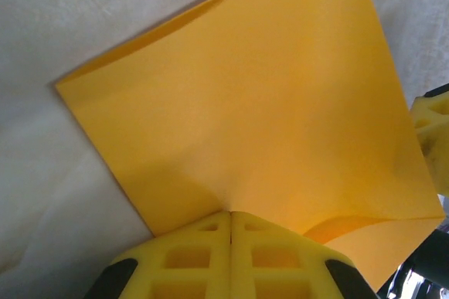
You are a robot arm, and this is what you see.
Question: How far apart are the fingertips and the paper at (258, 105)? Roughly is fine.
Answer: From the fingertips, the distance to the paper at (258, 105) comes to 4 centimetres.

